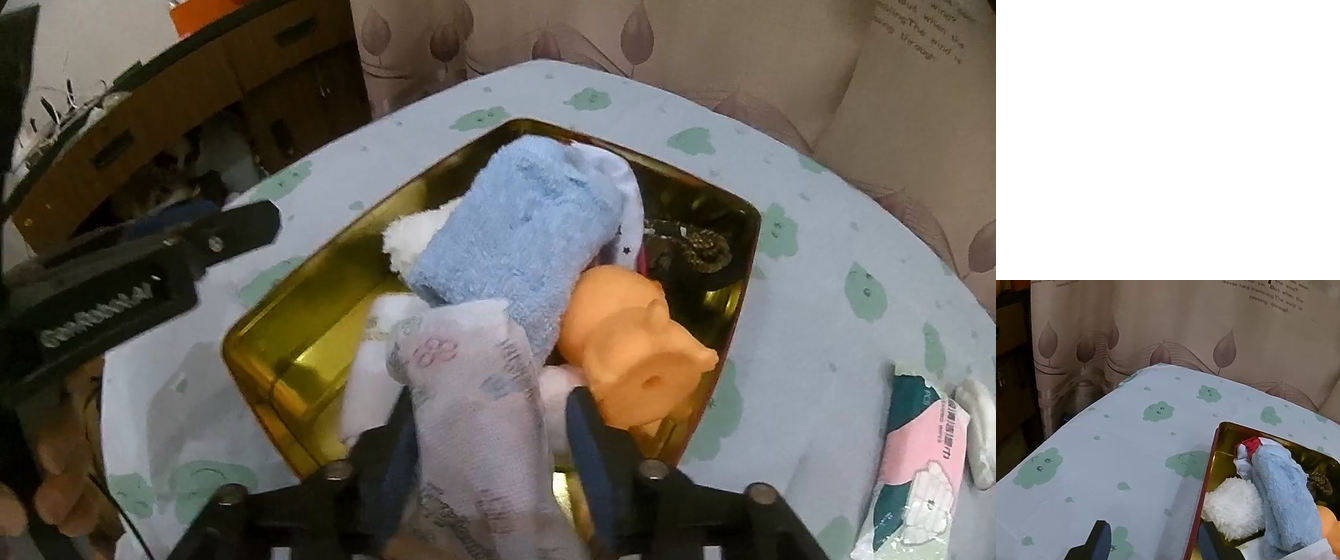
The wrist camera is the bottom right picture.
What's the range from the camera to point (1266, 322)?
The depth of point (1266, 322) is 0.427 meters.
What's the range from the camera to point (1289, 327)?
The depth of point (1289, 327) is 0.409 meters.
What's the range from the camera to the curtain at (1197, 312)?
The depth of the curtain at (1197, 312) is 0.483 meters.
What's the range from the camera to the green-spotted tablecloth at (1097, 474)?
The depth of the green-spotted tablecloth at (1097, 474) is 0.244 meters.
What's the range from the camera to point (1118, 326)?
The depth of point (1118, 326) is 0.512 meters.
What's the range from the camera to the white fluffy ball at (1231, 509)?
The depth of the white fluffy ball at (1231, 509) is 0.177 meters.
